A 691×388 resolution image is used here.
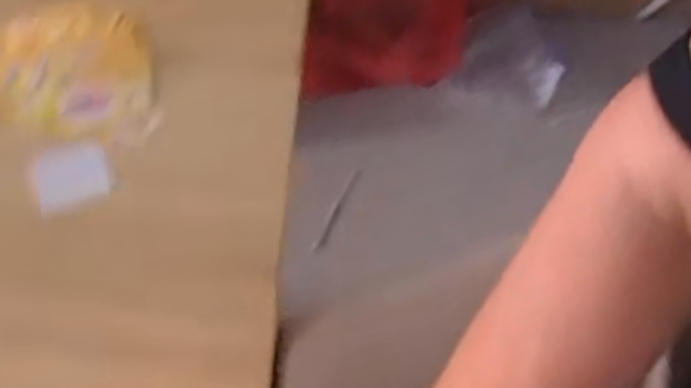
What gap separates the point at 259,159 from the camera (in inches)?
21.37

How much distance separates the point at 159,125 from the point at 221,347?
0.493 feet

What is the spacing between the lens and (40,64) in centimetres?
56.4

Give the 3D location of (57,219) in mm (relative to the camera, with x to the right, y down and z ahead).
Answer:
(-159, 14, 512)

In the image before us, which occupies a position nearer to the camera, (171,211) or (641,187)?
(641,187)

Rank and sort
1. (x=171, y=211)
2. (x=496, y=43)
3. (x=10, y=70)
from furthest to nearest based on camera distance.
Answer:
(x=496, y=43), (x=10, y=70), (x=171, y=211)

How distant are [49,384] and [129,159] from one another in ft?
0.464

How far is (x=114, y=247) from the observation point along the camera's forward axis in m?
0.501

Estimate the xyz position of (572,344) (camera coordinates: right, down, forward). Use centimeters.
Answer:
(8.3, 5.5, 35.4)

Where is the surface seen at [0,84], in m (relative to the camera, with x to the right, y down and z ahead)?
(-0.213, -0.067, 0.566)

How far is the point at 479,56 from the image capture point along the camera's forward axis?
125.0 centimetres

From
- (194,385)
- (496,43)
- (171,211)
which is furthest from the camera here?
(496,43)

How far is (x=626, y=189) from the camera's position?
350 mm

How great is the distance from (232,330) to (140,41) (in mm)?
210

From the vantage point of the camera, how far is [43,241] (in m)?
0.500

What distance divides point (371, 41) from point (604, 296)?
3.150 feet

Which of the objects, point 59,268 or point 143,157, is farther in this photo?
point 143,157

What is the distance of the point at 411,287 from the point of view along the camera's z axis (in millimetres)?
504

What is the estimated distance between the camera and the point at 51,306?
1.566 feet

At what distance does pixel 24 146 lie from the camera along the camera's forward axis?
0.542 meters

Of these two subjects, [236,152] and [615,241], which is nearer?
[615,241]

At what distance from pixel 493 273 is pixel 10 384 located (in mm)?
253

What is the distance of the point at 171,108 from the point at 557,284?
0.952 feet
